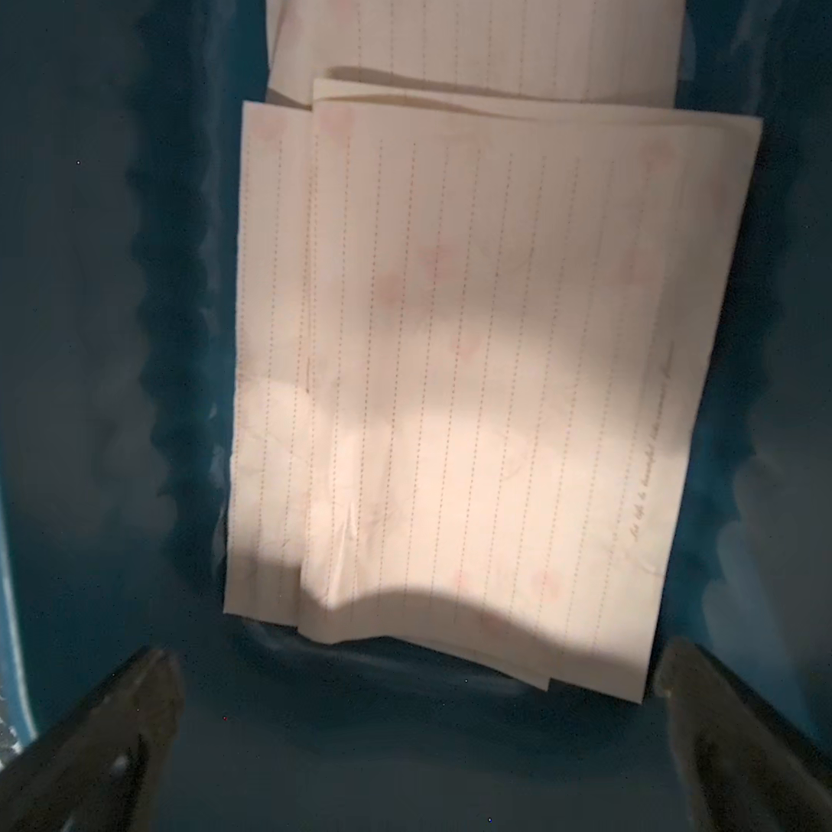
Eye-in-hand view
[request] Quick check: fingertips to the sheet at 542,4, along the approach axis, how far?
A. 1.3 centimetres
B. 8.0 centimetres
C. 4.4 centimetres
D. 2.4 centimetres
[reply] B
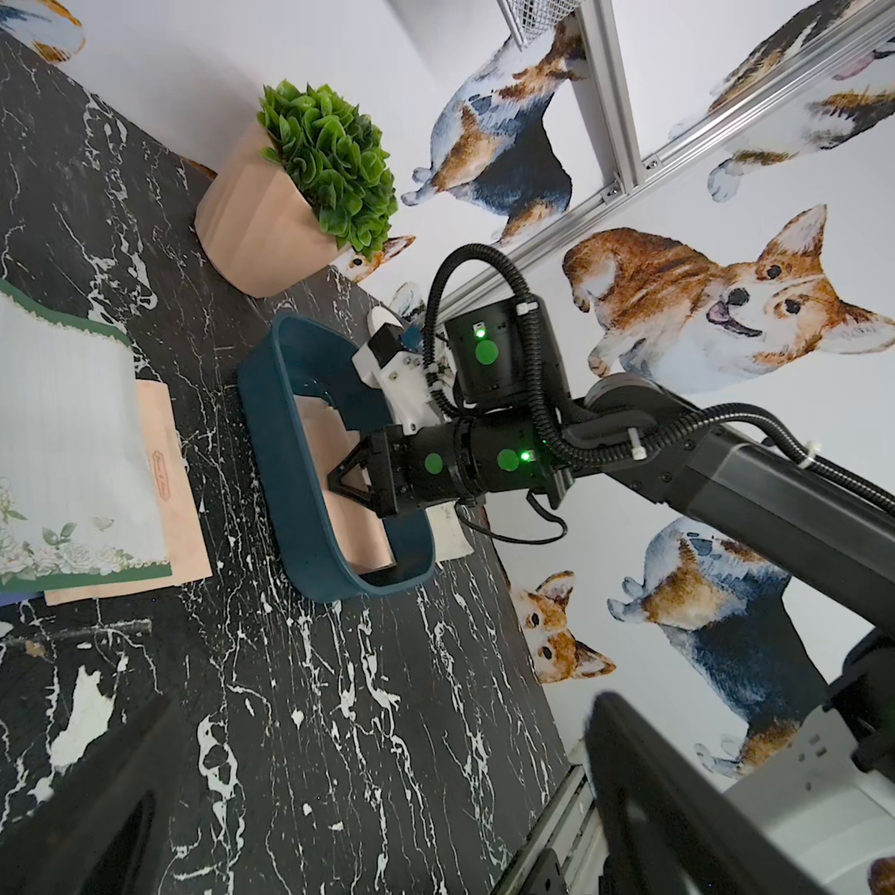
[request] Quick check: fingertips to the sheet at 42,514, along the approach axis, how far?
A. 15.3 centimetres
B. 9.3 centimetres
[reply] A
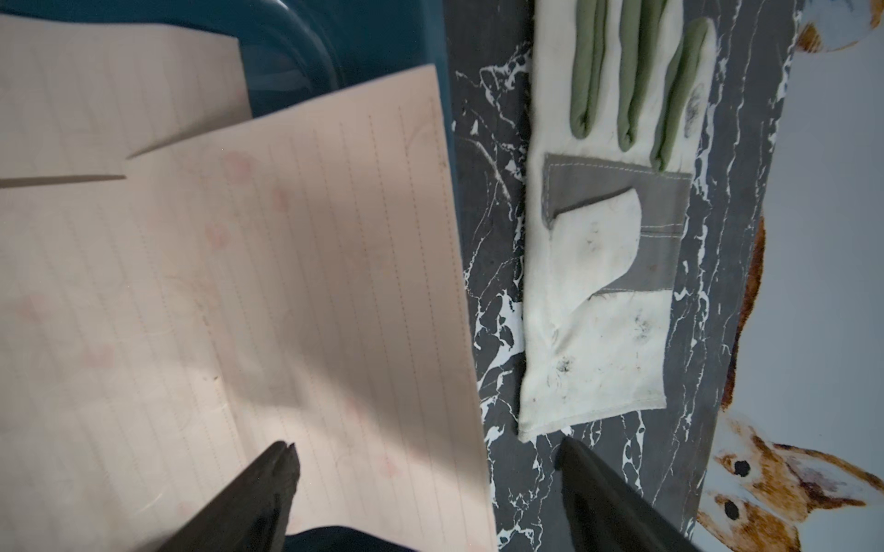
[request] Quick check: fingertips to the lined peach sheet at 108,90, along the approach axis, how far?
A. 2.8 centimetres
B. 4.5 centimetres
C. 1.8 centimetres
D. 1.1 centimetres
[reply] B
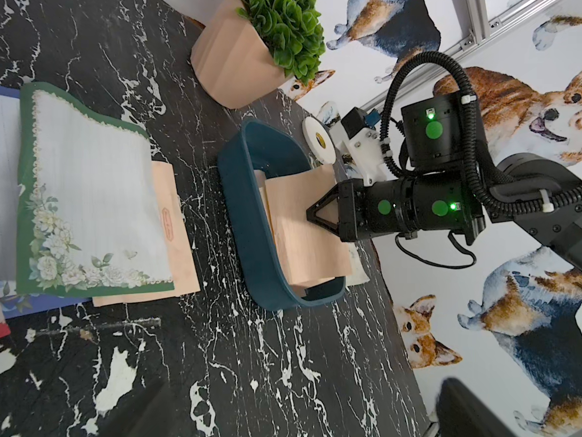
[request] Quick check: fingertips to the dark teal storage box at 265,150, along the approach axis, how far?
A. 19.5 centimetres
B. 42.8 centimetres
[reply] B
